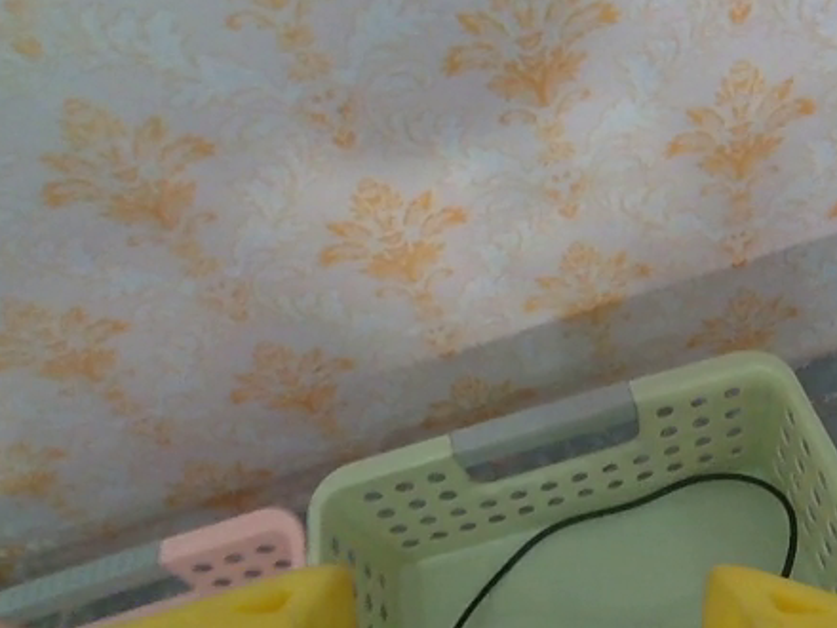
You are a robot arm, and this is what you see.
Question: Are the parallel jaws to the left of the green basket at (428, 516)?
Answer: No

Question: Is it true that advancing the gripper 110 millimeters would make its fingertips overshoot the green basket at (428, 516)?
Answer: No

